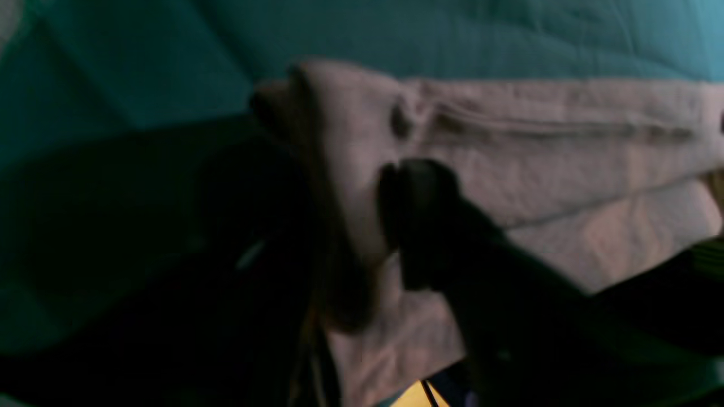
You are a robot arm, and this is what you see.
Quick one: depth of point x=95, y=133?
a. 167 mm
b. 44 mm
c. 23 mm
d. 86 mm
Answer: d. 86 mm
Quick one: depth of point x=65, y=94?
a. 82 mm
b. 590 mm
c. 305 mm
d. 158 mm
Answer: a. 82 mm
Quick one: depth of point x=30, y=232?
a. 84 mm
b. 53 mm
Answer: a. 84 mm
Quick one: depth of point x=199, y=30?
a. 92 mm
b. 142 mm
Answer: a. 92 mm
Quick one: depth of point x=162, y=111?
a. 10 mm
b. 21 mm
c. 44 mm
d. 92 mm
Answer: d. 92 mm
Quick one: depth of point x=154, y=40?
a. 88 mm
b. 62 mm
Answer: a. 88 mm
